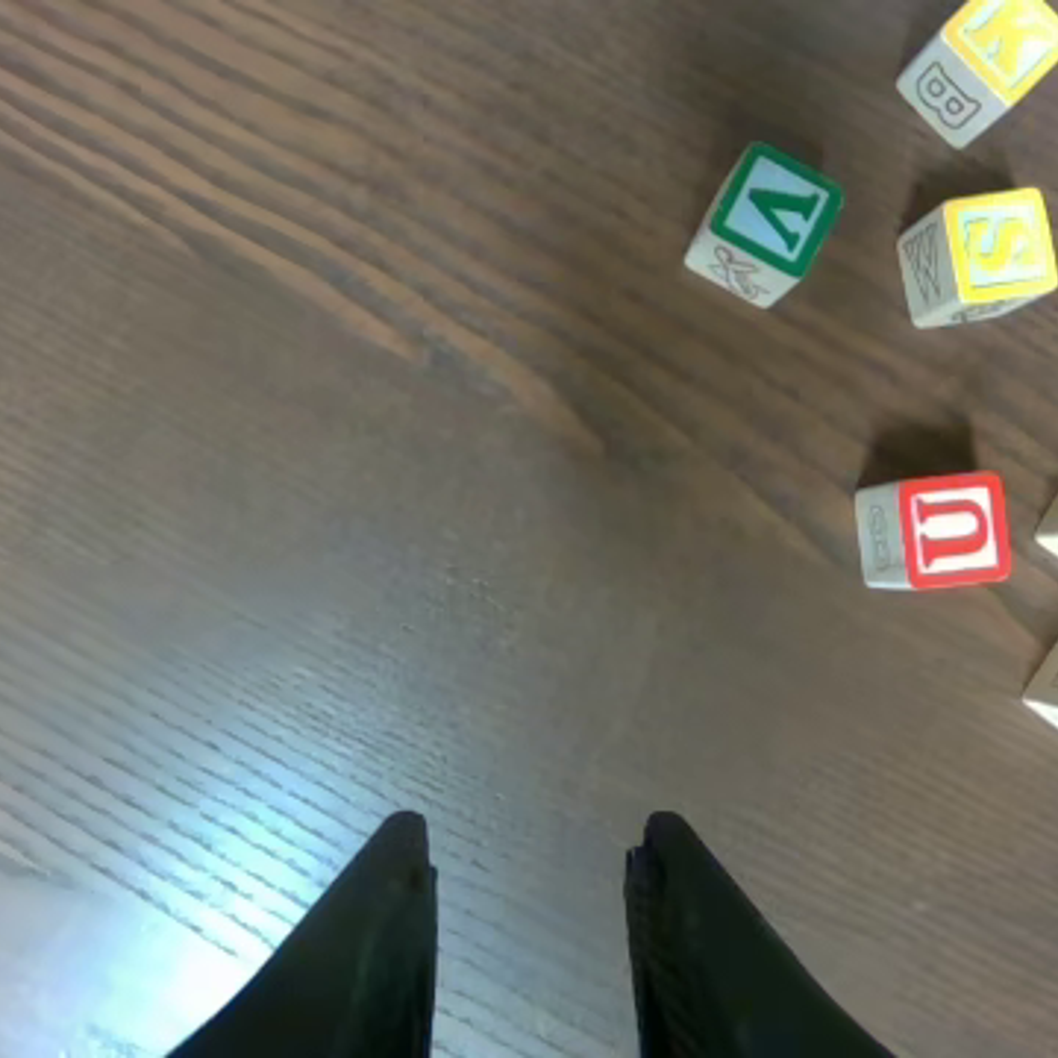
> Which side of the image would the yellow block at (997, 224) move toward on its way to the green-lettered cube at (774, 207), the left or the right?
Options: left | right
left
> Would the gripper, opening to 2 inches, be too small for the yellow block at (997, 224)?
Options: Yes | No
No
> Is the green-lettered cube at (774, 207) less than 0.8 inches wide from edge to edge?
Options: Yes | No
No
